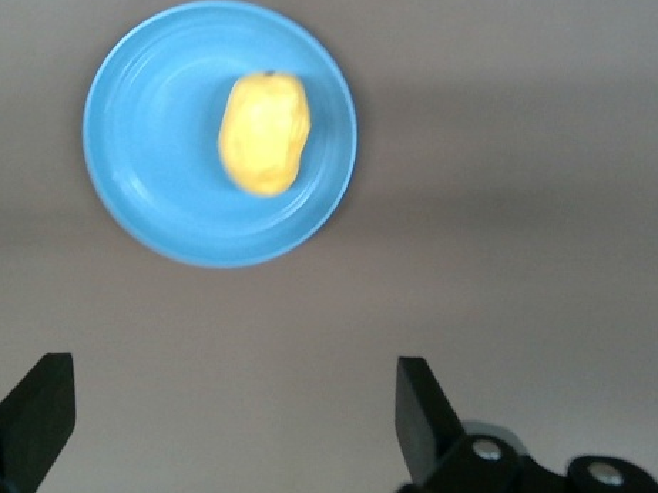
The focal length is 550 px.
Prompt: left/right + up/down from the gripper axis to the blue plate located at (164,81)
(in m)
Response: 0.069 left and 0.095 up

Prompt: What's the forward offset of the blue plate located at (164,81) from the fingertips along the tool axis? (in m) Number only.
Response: 0.254

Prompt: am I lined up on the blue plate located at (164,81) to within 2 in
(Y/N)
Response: N

